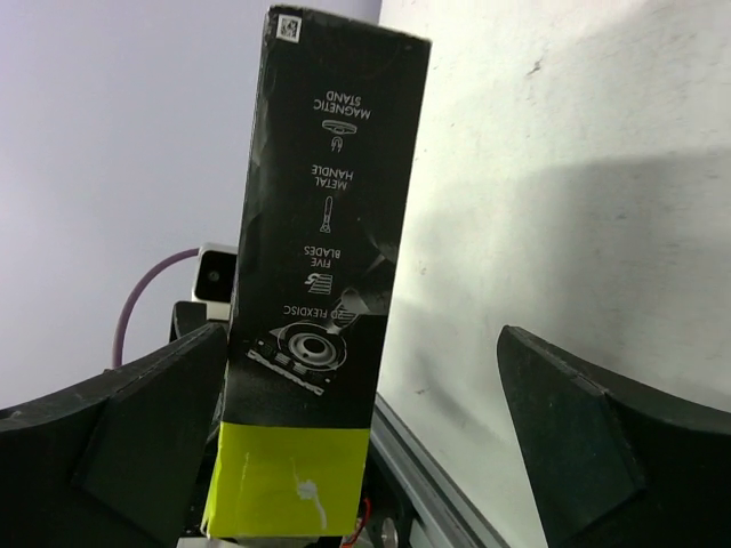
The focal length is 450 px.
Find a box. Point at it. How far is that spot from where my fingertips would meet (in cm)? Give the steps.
Where the fingertips would meet: pixel (354, 329), depth ~ 14.9 cm
Box: pixel (340, 80), depth ~ 13.8 cm
Forward = object depth - fingertip depth = 13.8 - 14.9 = -1.1 cm
Right of the fingertips ~ -0.4 cm
Down from the fingertips ~ -7.8 cm
Total distance = sqrt(forward**2 + right**2 + down**2) = sqrt((-1.1)**2 + (-0.4)**2 + (-7.8)**2) = 7.9 cm
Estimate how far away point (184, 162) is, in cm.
64.3
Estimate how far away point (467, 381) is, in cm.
32.0
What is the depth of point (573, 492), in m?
0.094
